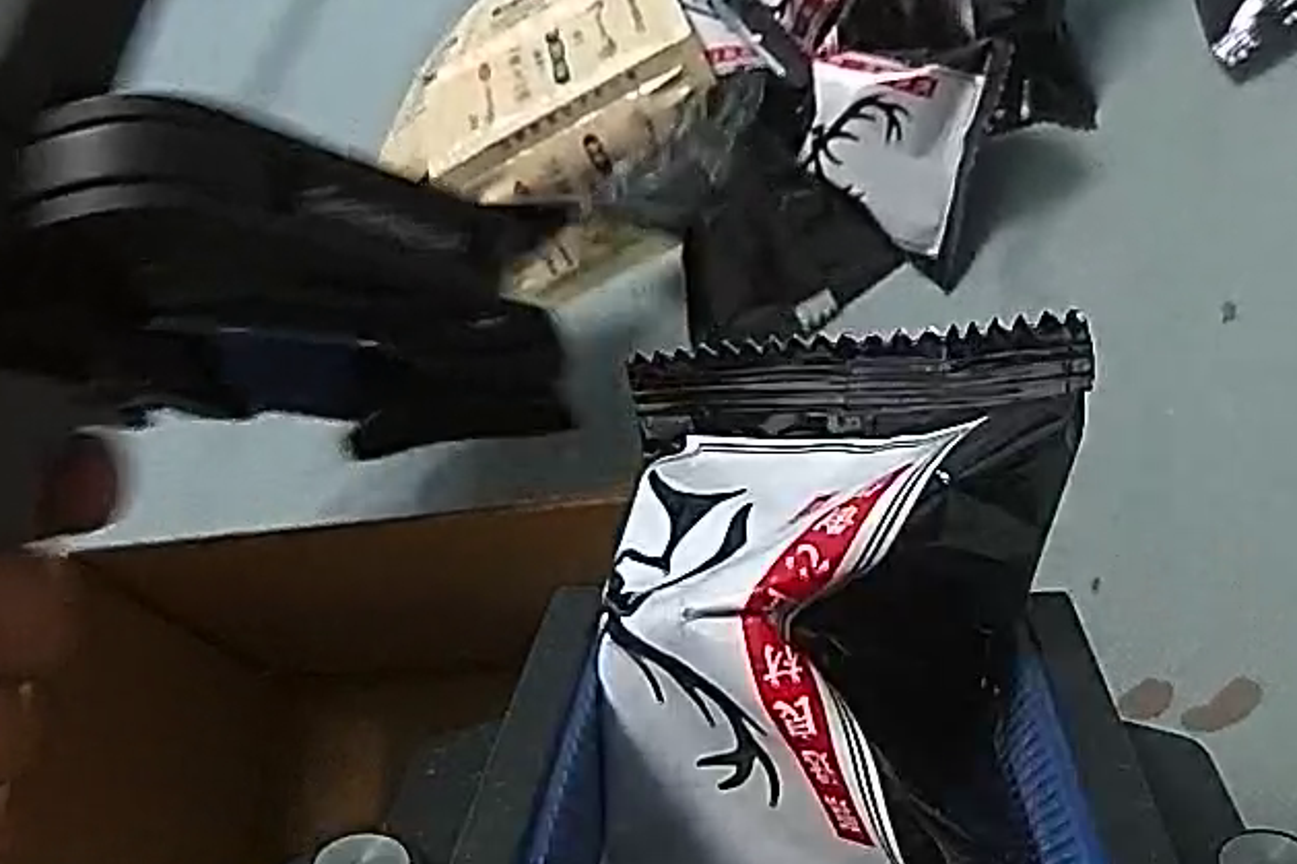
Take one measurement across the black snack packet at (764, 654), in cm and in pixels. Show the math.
True size ≈ 3.6 cm
Endpoints: (599, 645), (1006, 669)
Size in the image = √((1006 − 599)² + (669 − 645)²) = 408 px
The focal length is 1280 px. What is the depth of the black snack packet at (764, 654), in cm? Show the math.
Distance from the camera = focal length × true size / size in the image = 1280 × 3.6 / 408 = 11.3 cm
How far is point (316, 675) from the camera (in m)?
0.271
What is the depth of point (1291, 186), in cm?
26.6
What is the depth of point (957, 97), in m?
0.278
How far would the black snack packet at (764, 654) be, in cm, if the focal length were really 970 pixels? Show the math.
Distance from the camera = focal length × true size / size in the image = 970 × 3.6 / 408 = 8.6 cm
